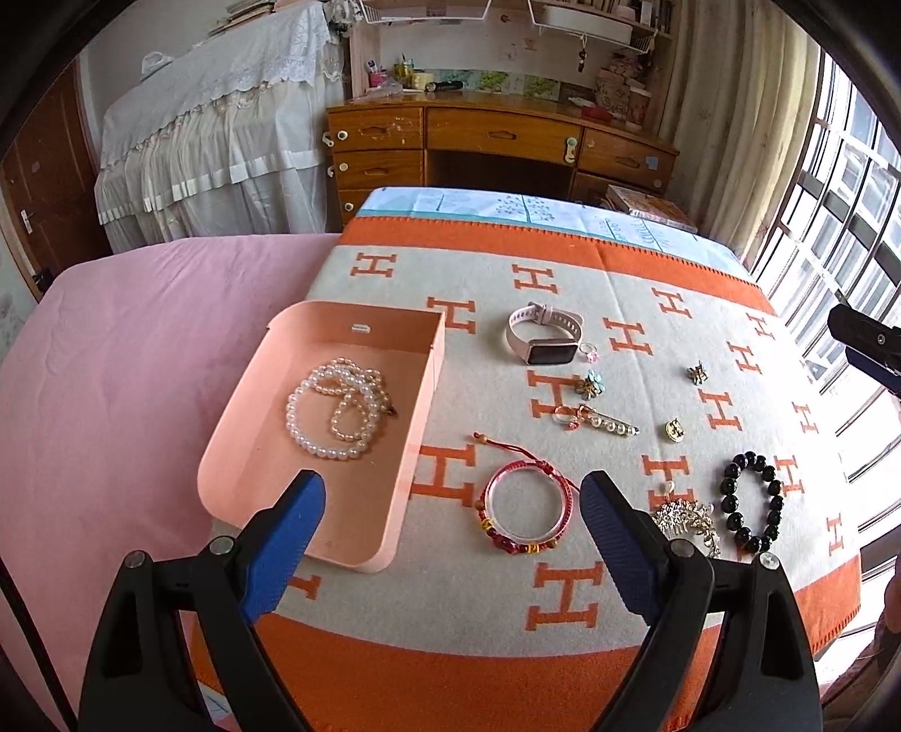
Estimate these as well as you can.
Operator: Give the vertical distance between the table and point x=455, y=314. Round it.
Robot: 0 cm
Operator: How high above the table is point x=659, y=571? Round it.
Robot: 14 cm
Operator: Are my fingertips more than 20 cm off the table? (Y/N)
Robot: N
